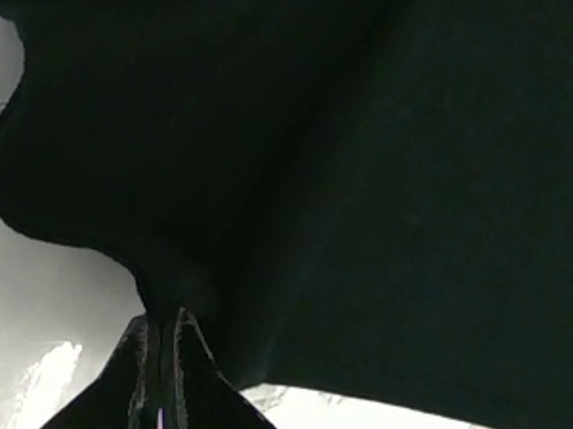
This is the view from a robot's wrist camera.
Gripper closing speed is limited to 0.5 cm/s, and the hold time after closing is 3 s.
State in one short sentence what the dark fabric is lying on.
The dark fabric is lying on a pale, shiny surface.
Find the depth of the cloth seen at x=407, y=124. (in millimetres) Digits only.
205
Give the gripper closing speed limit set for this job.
0.5 cm/s
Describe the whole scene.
A dark, greenish-black cloth covers most of the view, with a wavy edge on the left and a soft fold running through it. A pale surface with bright glare shows at the left and along the bottom. The dark jaws of the gripper reach in from the bottom edge, up to the fabric.
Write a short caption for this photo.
Gripper at a dark cloth
